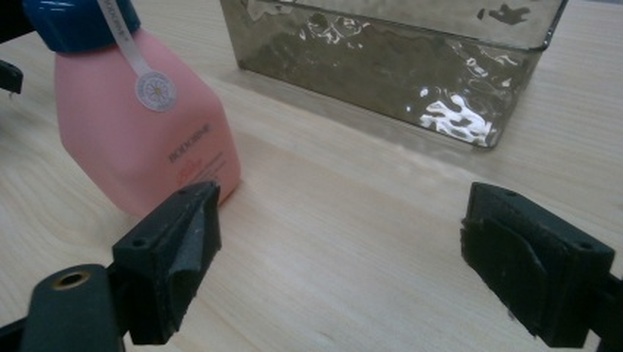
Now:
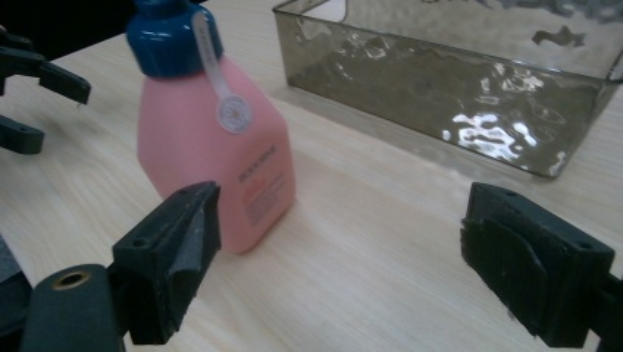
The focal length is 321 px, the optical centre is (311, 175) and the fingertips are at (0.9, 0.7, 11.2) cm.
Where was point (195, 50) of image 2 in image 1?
[103, 22]
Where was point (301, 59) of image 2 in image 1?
[249, 41]
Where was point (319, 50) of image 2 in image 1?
[266, 31]
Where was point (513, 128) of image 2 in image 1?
[451, 100]
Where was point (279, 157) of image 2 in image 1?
[216, 136]
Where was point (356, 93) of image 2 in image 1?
[305, 73]
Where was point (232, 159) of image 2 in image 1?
[159, 138]
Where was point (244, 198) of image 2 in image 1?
[178, 179]
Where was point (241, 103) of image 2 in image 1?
[164, 79]
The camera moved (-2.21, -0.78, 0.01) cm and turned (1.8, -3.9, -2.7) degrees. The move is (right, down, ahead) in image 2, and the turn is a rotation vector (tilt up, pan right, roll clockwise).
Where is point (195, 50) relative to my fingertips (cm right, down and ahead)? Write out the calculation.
Match in image 1: (103, 22)
Lens distortion: small
Corrected for the turn = (103, 22) rotated by (-1.8, 3.9, 2.7) degrees = (142, 31)
Disparity in x = 142 - 195 = -53 px
Pixels from centre = 142 - 311 = -169 px
Depth = (focal length * move right - pixels from centre * move ahead) / disparity = (321 * (-2.21) - (-169) * 0.01) / (-53) = (-709.41 - (-1.69)) / (-53) = -707.72 / (-53) = 13.4 cm
Right of the camera = (x - centre x) * depth / focal length = (195 - 311) * 13.4 / 321 = -4.8 cm
Down from the camera = (y - centre y) * depth / focal length = (50 - 175) * 13.4 / 321 = -5.2 cm
Offset = (right, down, depth) - fingertips = (-4.8, -5.2, 13.4) - (0.9, 0.7, 11.2) = (-5.7, -5.9, 2.2) cm
Would closing now pinch that exact spot? no
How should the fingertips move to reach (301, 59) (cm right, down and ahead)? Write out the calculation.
Match in image 1: (249, 41)
Lens distortion: small
Corrected for the turn = (249, 41) rotated by (-1.8, 3.9, 2.7) degrees = (278, 52)
Disparity in x = 278 - 301 = -23 px
Pixels from centre = 278 - 311 = -33 px
Depth = (focal length * move right - pixels from centre * move ahead) / disparity = (321 * (-2.21) - (-33) * 0.01) / (-23) = (-709.41 - (-0.33)) / (-23) = -709.08 / (-23) = 30.8 cm
Right of the camera ≈ -0.9 cm
Down from the camera ≈ -11.3 cm
Offset = (right, down, depth) - fingertips = (-0.9, -11.3, 30.8) - (0.9, 0.7, 11.2) = (-1.8, -12.0, 19.6) cm
Would closing now pinch that exact spot? no
